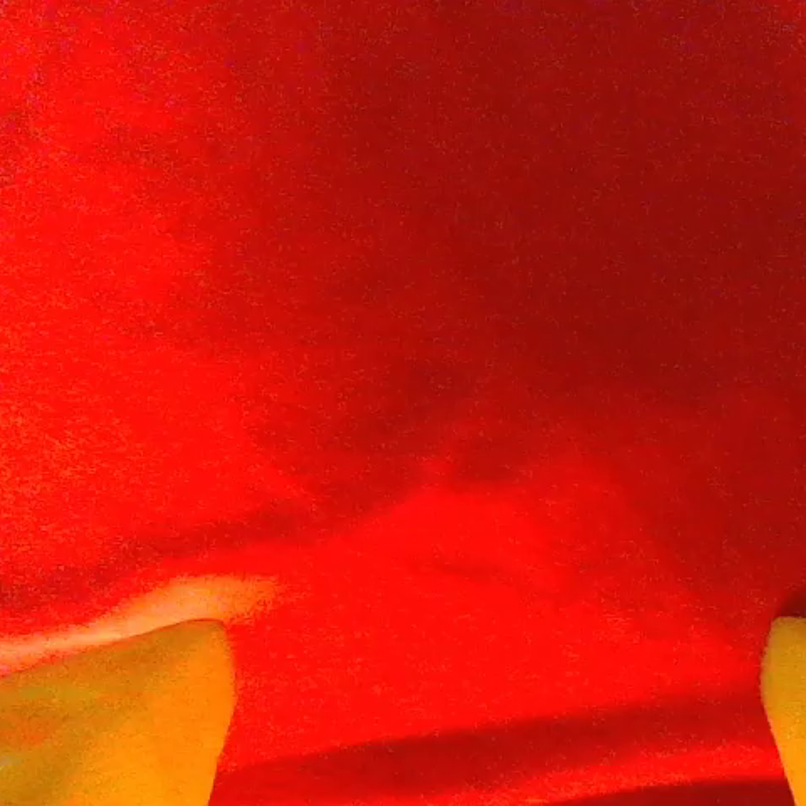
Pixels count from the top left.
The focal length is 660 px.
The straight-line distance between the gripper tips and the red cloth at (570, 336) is 5 cm.
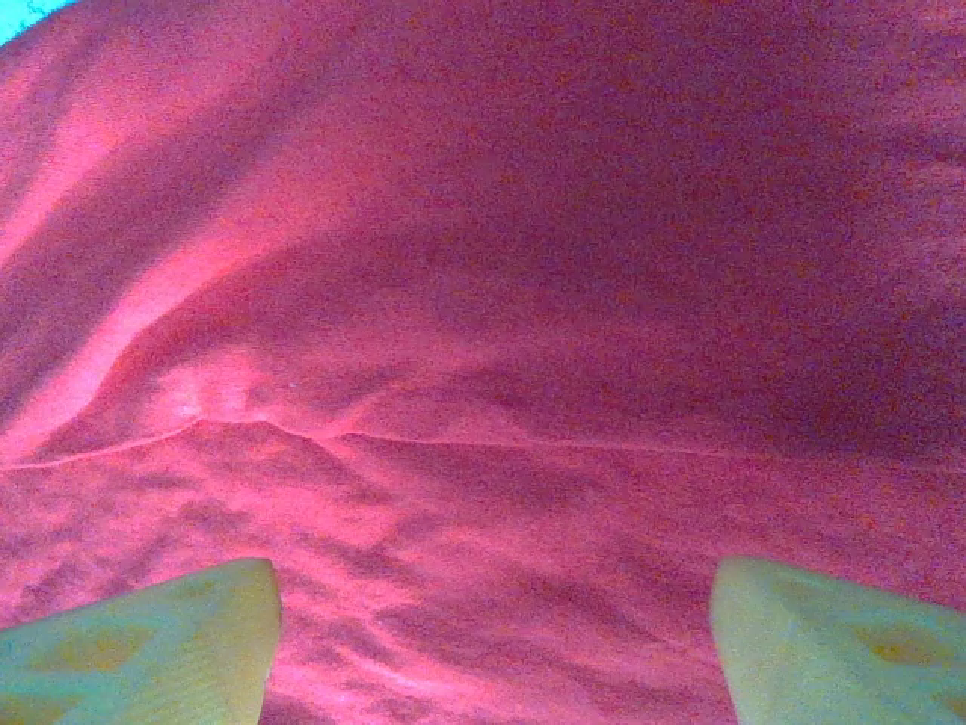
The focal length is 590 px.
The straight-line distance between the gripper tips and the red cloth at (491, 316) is 6 cm.
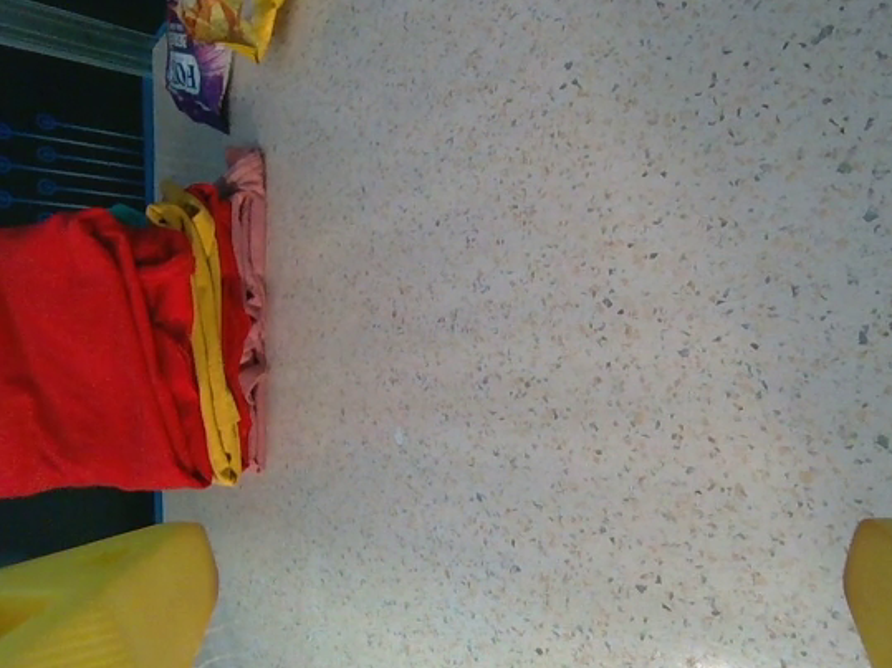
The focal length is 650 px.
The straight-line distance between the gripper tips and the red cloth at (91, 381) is 45 cm.
